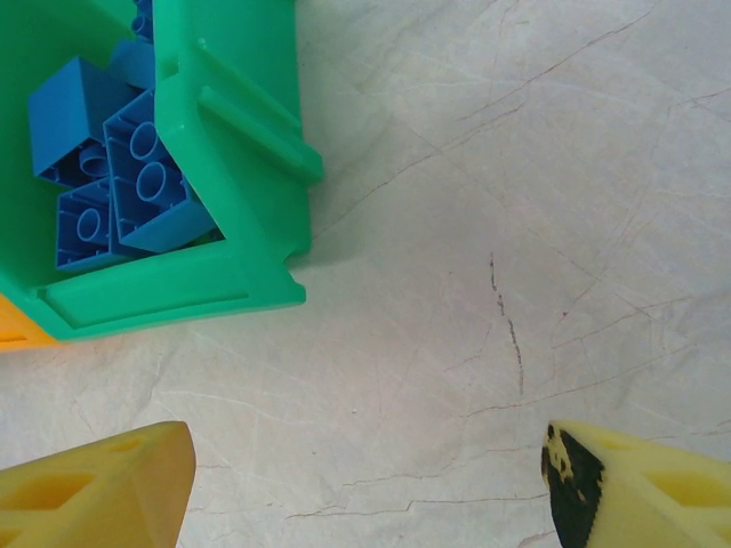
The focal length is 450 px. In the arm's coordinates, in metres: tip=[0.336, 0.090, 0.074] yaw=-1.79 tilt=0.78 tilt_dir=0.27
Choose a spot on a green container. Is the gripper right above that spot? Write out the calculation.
Green container: pixel (226, 99)
Where the gripper would land: (446, 415)
Offset right in the picture ≈ -0.038 m
Offset up in the picture ≈ 0.087 m
Picture right, in the arm's axes = (cos(yaw), sin(yaw)) = (cos(-1.79), sin(-1.79)) = (-0.217, -0.976)
Picture up, in the arm's axes = (-sin(yaw), cos(yaw)) = (0.976, -0.217)
Move = offset right × picture right + offset up × picture up = -0.038 × (-0.217, -0.976) + 0.087 × (0.976, -0.217) = (0.093, 0.018) m
Target = tip + move = (0.336, 0.090) + (0.093, 0.018) = (0.429, 0.108) m
Length of the move = √(0.093² + 0.018²) = 0.095 m
Lined up (within 0.02 m)? 0.095 ≥ 0.02, so no
